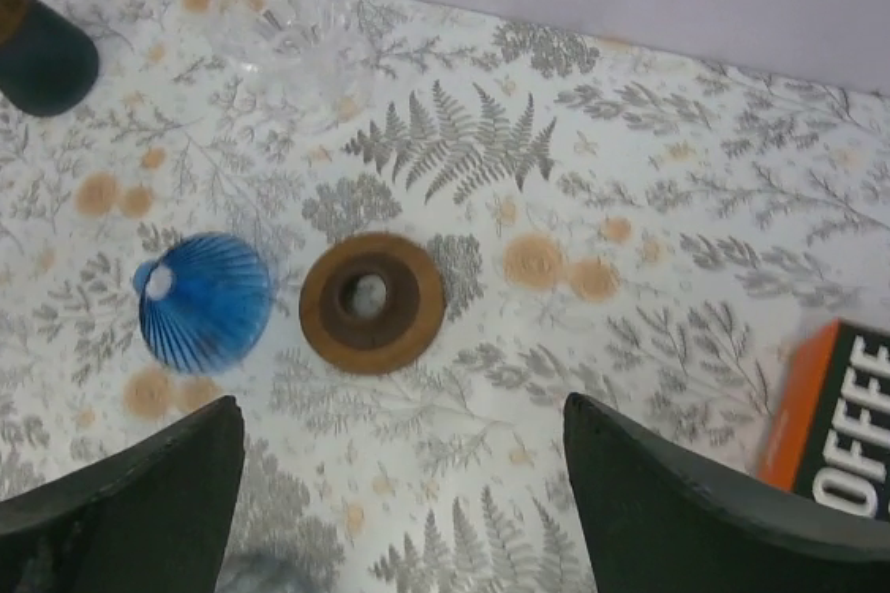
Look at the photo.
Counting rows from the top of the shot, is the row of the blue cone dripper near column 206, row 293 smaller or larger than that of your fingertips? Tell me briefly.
The row number is smaller for the blue cone dripper near column 206, row 293.

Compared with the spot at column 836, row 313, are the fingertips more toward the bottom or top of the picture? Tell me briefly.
The fingertips are nearer the bottom of the picture than the spot at column 836, row 313.

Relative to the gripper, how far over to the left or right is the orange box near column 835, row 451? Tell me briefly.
20.8 cm to the right.

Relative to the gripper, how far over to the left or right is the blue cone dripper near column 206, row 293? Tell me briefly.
13.2 cm to the left.

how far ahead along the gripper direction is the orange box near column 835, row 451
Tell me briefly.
6.4 cm more.

